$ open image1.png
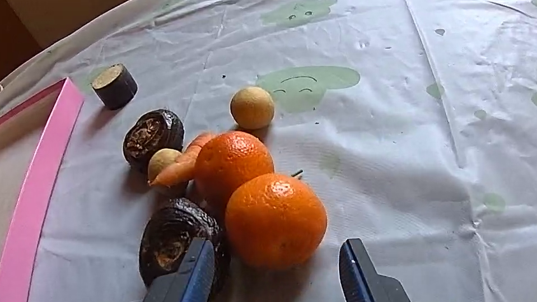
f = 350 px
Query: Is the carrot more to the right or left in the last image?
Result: Left
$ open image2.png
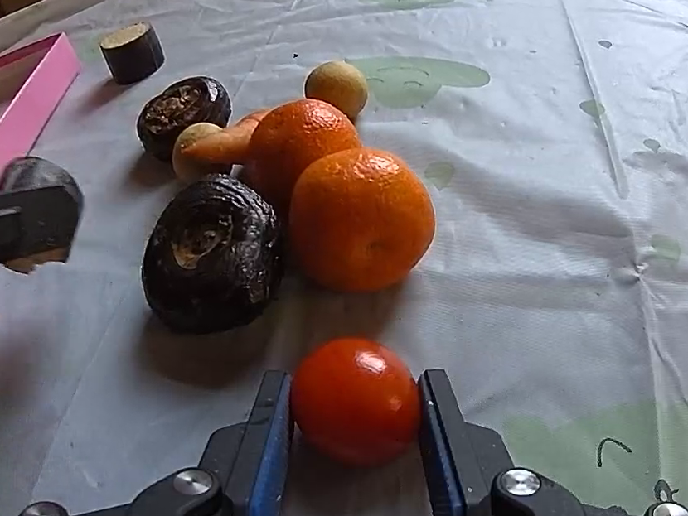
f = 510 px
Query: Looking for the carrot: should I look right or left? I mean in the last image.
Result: Left
